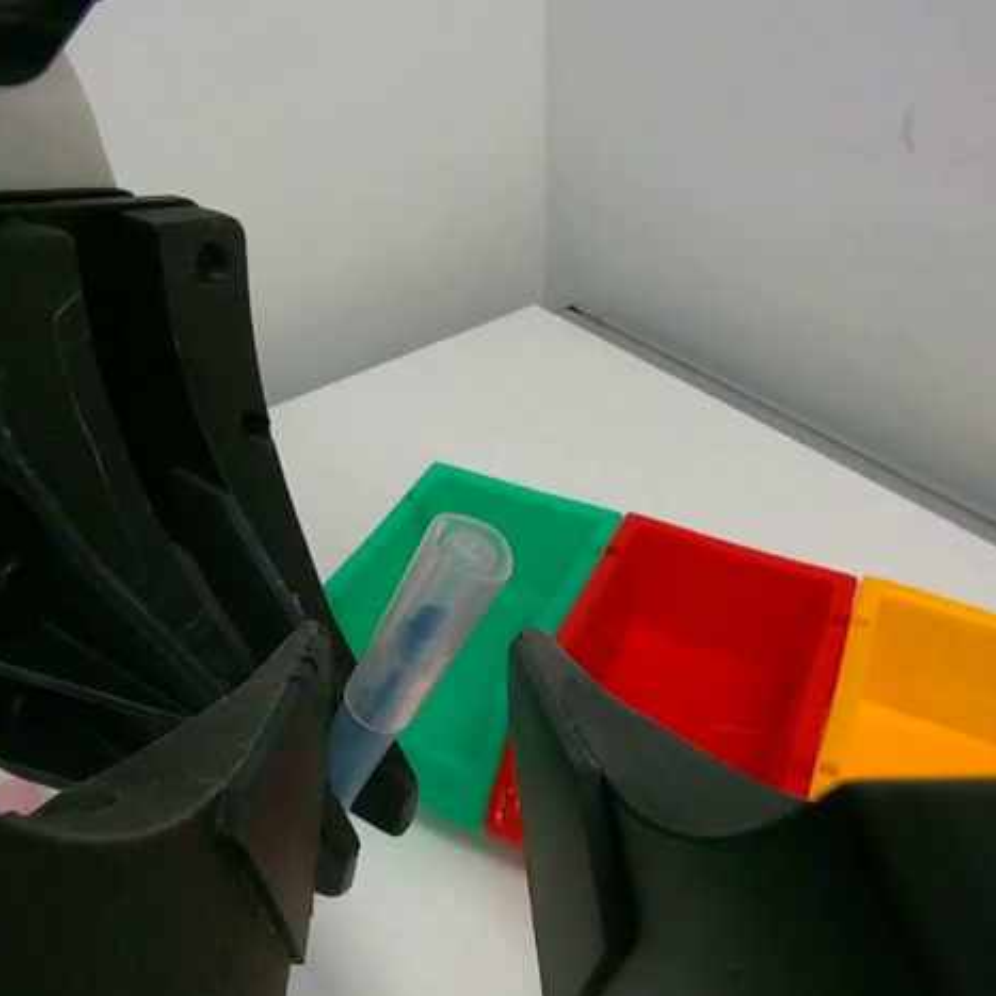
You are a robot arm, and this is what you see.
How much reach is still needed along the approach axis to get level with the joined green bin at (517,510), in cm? Still 24.6 centimetres.
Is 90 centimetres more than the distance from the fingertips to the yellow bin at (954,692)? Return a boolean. True
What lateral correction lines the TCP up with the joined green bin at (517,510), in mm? Something like 54 millimetres right.
